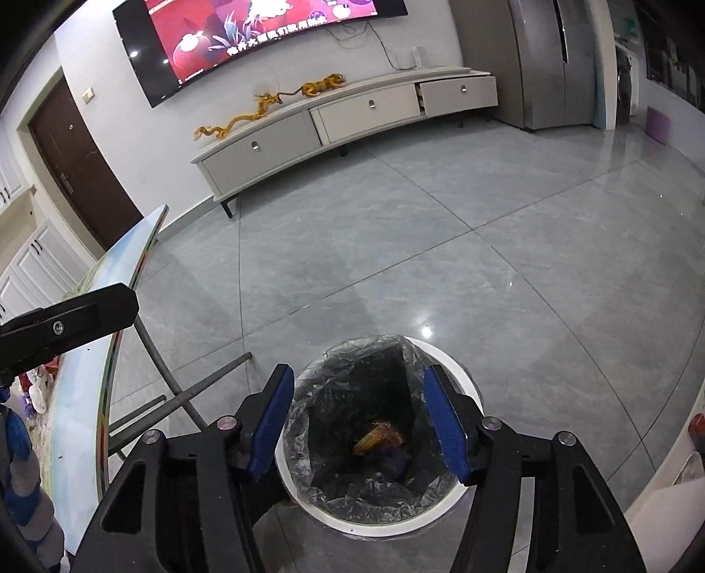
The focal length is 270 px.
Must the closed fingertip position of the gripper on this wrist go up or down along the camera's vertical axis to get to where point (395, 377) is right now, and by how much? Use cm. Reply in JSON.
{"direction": "down", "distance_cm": 5.9}

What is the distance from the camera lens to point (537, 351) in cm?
50.8

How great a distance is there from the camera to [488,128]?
4.281 ft

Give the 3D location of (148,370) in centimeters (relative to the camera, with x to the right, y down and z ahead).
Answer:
(-80.6, 27.2, 78.8)

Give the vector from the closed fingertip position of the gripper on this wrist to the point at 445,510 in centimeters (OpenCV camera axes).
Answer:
(8.4, 17.0, 6.8)

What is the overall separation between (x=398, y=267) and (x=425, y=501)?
633mm

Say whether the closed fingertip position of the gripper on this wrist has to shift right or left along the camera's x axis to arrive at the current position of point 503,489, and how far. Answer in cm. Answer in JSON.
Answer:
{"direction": "right", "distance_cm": 3.6}

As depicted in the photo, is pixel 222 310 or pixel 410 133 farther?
pixel 410 133

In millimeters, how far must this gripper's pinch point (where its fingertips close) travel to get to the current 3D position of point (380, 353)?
190

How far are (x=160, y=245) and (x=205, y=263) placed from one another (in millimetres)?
788

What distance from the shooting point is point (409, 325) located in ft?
2.119

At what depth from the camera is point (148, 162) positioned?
110.5 centimetres

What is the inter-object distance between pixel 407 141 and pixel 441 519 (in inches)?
64.62

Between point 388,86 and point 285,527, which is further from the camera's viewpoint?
point 388,86

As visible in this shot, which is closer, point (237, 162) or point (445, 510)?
point (445, 510)

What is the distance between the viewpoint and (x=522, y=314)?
0.574 meters

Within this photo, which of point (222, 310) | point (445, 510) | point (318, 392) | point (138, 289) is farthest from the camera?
point (138, 289)

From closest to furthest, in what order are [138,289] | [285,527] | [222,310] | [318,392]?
[318,392], [285,527], [222,310], [138,289]

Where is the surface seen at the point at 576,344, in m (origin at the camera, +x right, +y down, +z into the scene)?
(0.512, 0.104, 0.481)

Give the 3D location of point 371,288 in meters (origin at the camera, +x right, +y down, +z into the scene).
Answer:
(0.036, -0.033, 0.751)

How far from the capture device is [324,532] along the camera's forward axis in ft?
1.286

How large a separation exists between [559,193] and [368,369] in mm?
1052

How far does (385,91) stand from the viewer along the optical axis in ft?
3.611

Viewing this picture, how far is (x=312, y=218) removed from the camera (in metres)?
1.059

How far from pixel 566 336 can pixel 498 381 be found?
0.216 m

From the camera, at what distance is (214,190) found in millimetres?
1176

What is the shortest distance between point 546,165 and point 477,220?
0.635 m
